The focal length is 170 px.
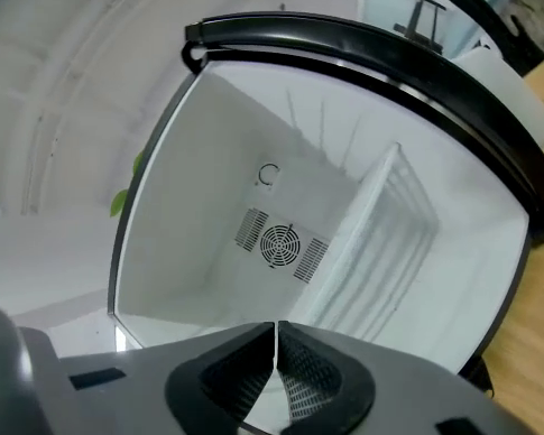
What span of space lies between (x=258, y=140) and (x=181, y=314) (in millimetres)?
342

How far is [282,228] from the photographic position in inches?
13.02

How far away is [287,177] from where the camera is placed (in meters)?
0.338

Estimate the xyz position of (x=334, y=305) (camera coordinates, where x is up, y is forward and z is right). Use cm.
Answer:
(-17.0, 29.1, 12.3)

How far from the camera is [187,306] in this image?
27.6cm

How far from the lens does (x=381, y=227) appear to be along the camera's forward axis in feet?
0.918

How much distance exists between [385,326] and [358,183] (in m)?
0.269

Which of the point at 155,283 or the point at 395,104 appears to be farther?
the point at 155,283

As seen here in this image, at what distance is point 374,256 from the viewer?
281 mm

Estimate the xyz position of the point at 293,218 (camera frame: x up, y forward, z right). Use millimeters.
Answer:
(-1, 328, 41)

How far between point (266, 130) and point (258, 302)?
327mm

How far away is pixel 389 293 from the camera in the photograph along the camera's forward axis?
10.39 inches

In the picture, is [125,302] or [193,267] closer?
[125,302]

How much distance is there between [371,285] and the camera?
277 mm

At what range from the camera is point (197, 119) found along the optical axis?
19.5 cm

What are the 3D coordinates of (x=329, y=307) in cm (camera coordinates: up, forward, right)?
(-17.5, 29.3, 11.2)

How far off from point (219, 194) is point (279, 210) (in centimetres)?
11.9

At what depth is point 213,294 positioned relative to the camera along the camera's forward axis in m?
0.344

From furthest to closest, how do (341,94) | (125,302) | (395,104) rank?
(125,302) → (341,94) → (395,104)

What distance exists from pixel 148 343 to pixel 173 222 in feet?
0.574

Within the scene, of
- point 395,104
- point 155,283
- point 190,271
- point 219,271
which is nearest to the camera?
point 395,104

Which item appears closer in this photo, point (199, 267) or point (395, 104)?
point (395, 104)

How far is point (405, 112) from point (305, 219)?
0.234 meters
